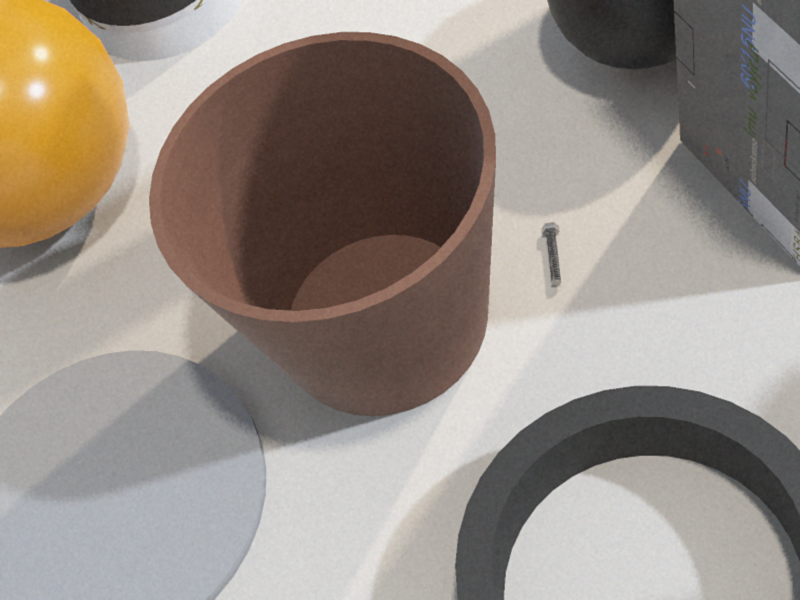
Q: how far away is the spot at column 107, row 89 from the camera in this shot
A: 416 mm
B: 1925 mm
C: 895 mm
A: A
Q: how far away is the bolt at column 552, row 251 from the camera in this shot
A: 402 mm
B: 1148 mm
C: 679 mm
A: A
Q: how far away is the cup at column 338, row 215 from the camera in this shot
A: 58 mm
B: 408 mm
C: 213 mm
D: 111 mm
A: B
